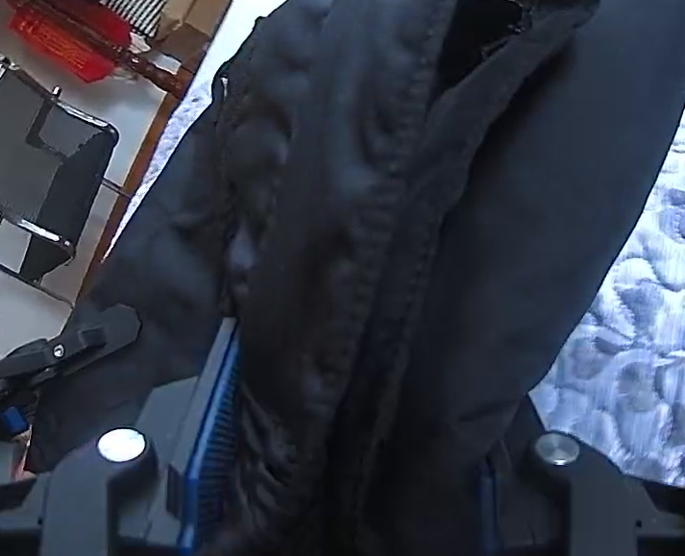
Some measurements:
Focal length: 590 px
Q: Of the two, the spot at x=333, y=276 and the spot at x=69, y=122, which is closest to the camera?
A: The spot at x=333, y=276
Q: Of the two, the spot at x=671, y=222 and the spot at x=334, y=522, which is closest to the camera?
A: The spot at x=334, y=522
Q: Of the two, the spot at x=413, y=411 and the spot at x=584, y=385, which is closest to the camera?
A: The spot at x=413, y=411
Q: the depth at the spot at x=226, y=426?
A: 97 mm
